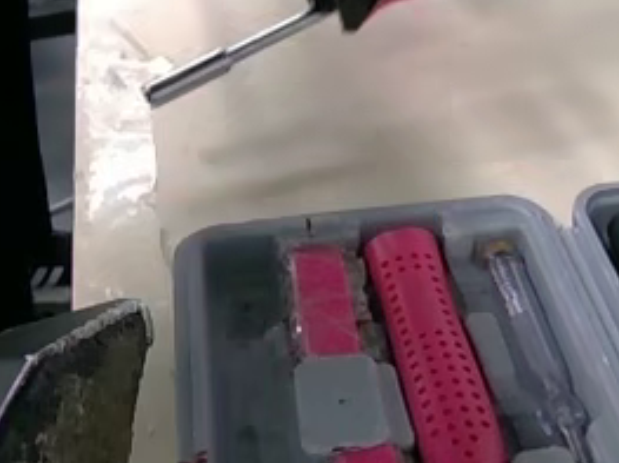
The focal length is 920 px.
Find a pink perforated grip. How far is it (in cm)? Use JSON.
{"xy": [462, 454], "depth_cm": 23.0}
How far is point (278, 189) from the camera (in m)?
0.336
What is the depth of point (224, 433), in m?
0.243
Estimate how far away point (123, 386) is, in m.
0.093
